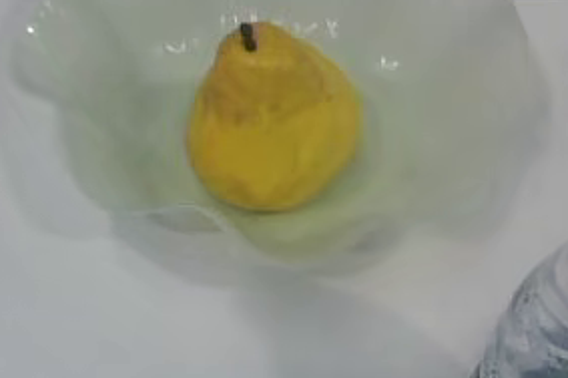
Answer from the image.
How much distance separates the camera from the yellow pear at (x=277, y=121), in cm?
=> Roughly 37.9 cm from the viewpoint.
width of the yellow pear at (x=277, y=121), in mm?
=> I'd put it at 66 mm.
